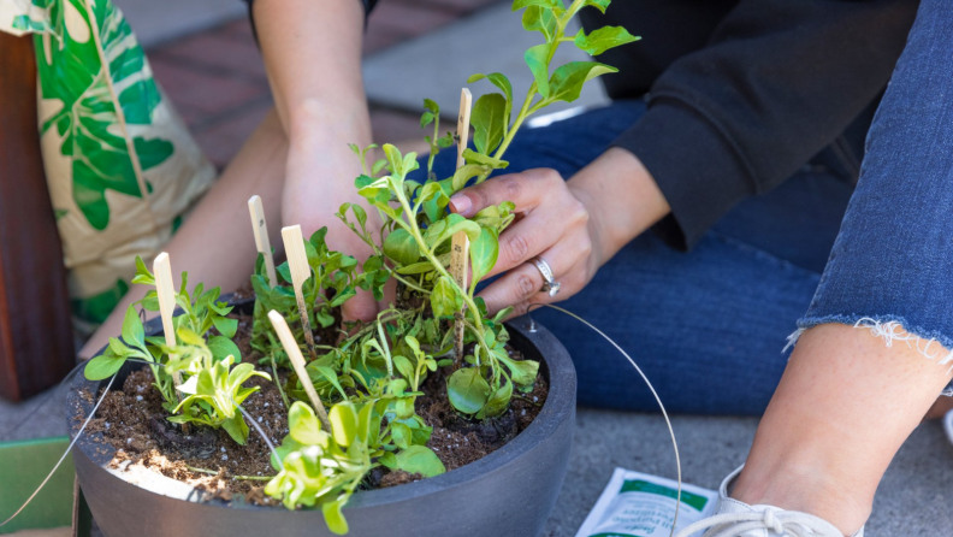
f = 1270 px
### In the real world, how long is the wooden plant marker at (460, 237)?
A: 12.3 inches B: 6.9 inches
B: 6.9 inches

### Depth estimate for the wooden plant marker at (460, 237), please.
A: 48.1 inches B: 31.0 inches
B: 31.0 inches

